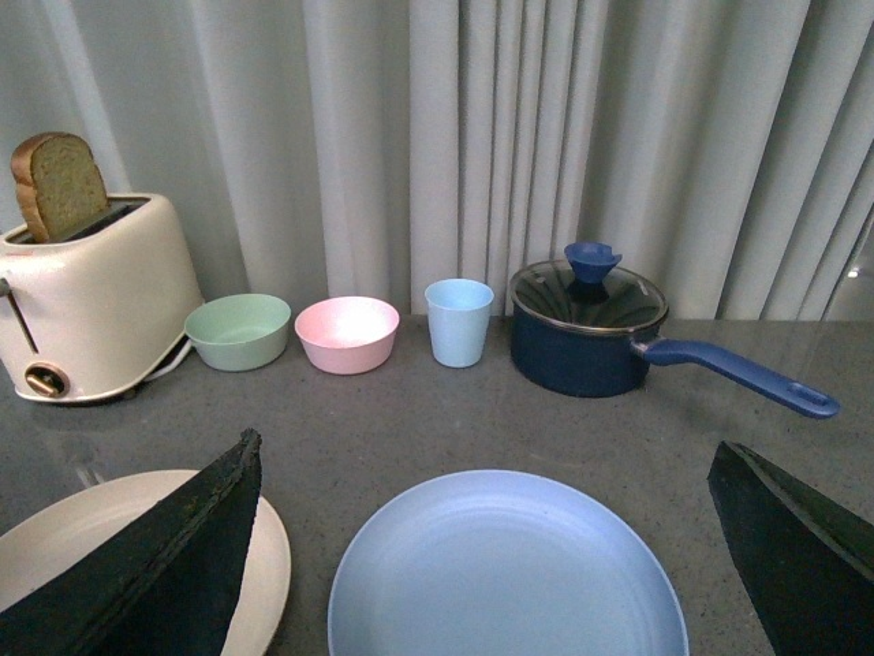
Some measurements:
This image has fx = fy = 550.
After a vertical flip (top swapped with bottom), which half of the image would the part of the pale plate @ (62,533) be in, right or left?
Left.
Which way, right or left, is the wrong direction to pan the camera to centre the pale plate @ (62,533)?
Right.
